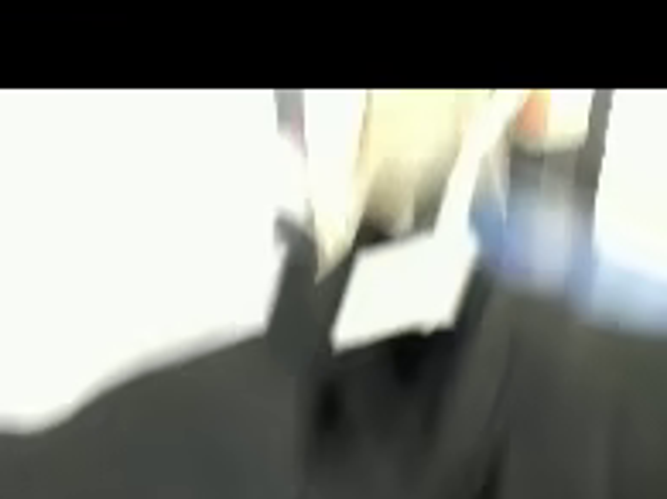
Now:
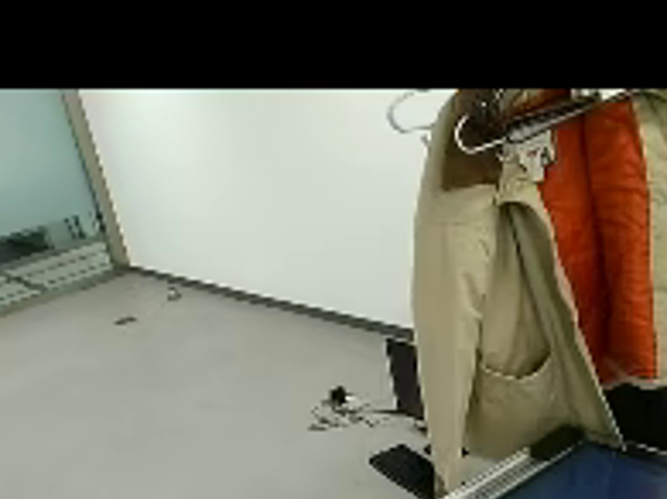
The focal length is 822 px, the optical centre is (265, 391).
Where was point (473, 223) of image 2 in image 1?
out of view
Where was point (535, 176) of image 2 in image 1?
out of view
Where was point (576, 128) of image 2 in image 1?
out of view
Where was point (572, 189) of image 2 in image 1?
out of view
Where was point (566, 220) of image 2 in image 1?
out of view
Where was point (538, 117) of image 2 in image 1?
out of view
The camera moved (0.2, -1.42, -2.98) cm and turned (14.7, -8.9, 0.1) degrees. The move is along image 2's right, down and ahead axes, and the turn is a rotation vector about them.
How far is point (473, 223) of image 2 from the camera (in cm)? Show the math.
Match in image 1: out of view, so can't triangulate
Estimated depth ≈ 106.9 cm
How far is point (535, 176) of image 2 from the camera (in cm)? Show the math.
Match in image 1: out of view, so can't triangulate
Estimated depth ≈ 107.4 cm
